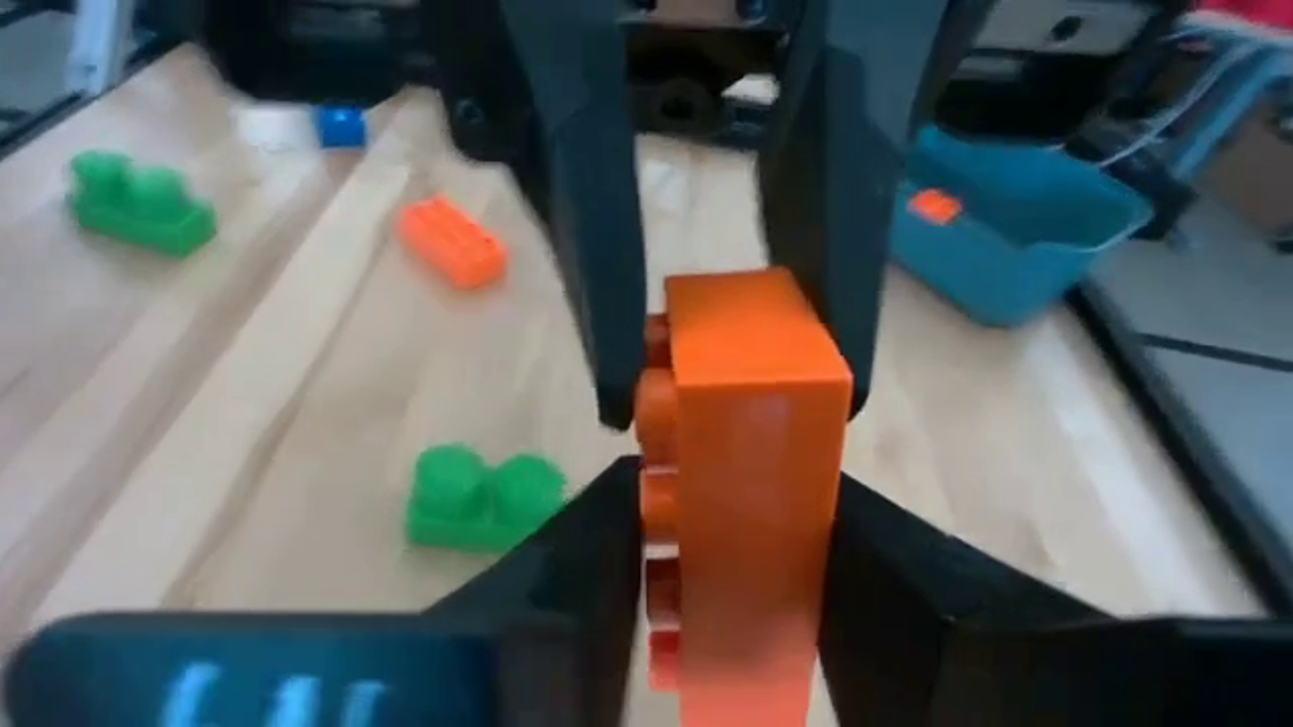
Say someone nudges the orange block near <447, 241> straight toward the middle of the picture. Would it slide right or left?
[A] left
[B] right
[B]
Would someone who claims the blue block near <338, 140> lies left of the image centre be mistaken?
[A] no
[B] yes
[A]
